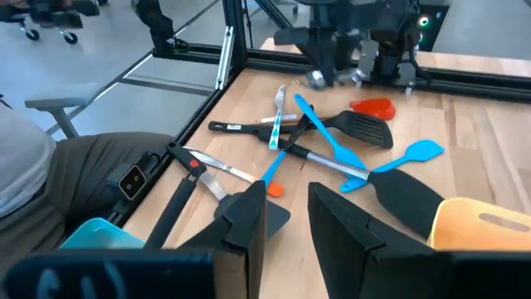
From the camera's view, which of left or right makes the statement 'the blue utensil seen at [343, 154] lies to the ___ of the teal-handled utensil seen at [425, 149]' true?
Answer:
left
If I drag the teal-handled utensil seen at [425, 149] straight away from the blue utensil seen at [343, 154], which way does it move in the image, left or right?
Answer:
right
